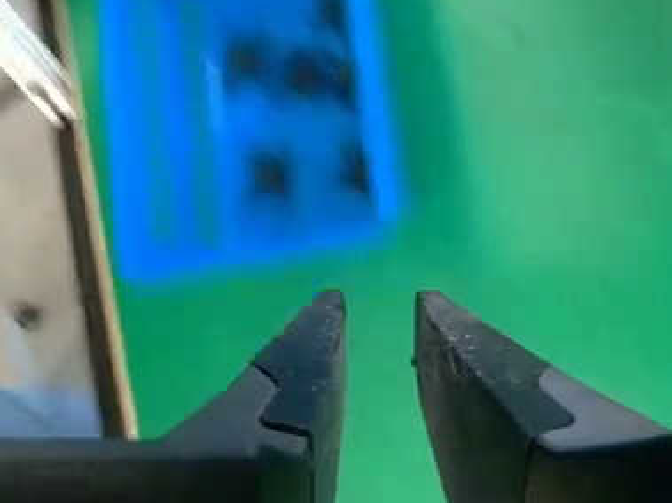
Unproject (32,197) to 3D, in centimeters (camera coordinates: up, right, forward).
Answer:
(15.3, -85.3, 161.4)

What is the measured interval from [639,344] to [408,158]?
104 millimetres

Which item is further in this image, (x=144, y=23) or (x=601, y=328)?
(x=144, y=23)

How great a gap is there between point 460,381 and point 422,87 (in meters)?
0.168

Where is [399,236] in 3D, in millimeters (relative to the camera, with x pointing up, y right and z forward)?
(6, 25, 227)

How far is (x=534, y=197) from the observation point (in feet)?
0.671

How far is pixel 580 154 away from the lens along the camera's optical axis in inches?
7.78

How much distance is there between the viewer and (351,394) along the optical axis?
23.5 centimetres

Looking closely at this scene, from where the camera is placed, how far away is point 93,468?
0.035 m

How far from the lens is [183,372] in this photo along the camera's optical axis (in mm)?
277

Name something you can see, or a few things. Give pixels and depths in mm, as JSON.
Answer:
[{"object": "blue tray", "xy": [245, 87], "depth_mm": 259}]

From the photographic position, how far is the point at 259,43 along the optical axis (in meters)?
0.256

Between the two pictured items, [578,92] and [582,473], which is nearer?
[582,473]

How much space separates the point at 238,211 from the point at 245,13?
0.300ft

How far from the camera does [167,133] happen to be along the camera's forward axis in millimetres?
240

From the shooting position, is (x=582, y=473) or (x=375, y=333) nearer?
(x=582, y=473)

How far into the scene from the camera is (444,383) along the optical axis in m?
0.087

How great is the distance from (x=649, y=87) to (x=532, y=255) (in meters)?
0.068
